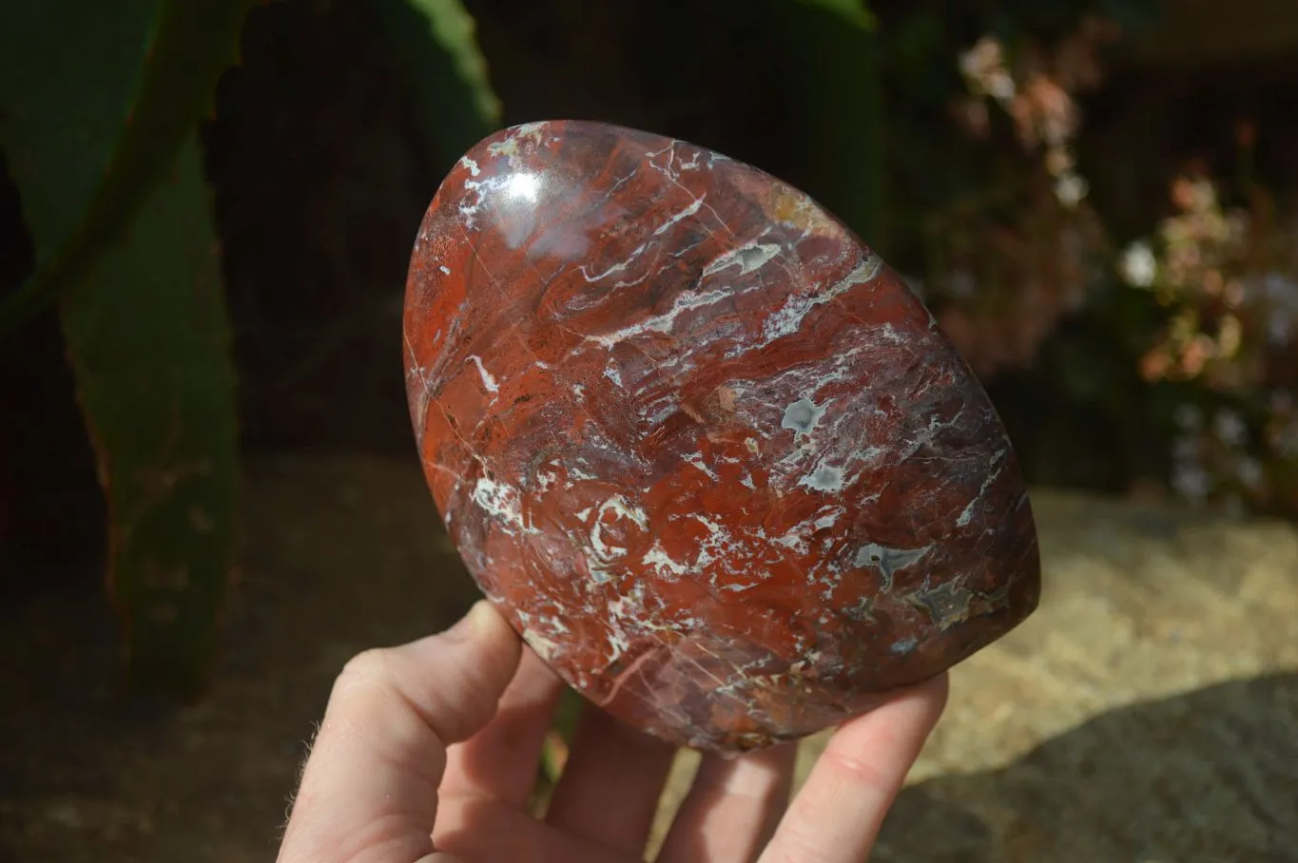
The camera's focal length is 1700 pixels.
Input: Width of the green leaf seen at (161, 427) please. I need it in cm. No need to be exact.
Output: 6 centimetres
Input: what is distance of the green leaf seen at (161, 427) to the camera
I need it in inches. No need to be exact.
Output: 26 inches
